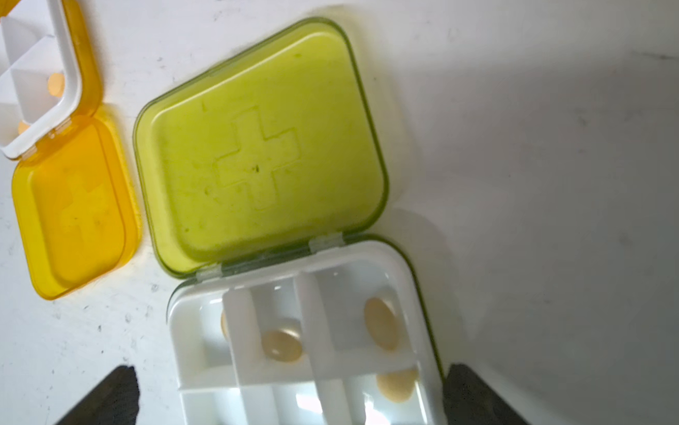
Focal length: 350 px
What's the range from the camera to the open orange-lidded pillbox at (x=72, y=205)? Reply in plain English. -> Looks like 160 millimetres.
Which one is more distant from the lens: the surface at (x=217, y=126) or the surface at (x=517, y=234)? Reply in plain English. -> The surface at (x=217, y=126) is further.
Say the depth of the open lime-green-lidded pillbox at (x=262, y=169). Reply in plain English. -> Roughly 133 millimetres.
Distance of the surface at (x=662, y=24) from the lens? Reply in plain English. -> It's 102 millimetres away.
